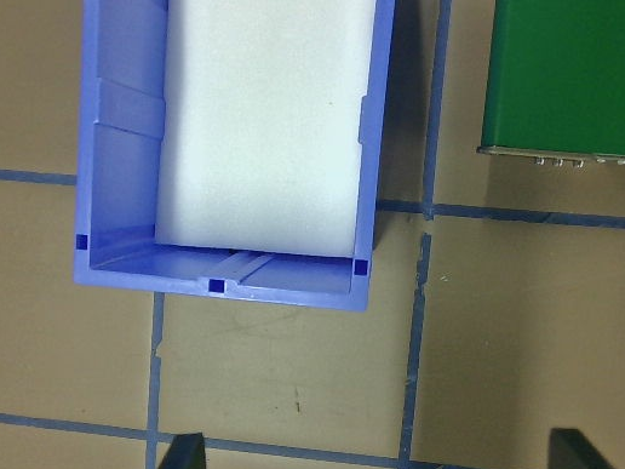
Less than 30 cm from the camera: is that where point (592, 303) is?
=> No.
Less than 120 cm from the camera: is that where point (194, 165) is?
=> Yes.
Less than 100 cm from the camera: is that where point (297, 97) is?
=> Yes.
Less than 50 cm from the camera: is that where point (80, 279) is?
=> Yes.
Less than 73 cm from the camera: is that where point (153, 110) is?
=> Yes.
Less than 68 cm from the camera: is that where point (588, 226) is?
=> Yes.
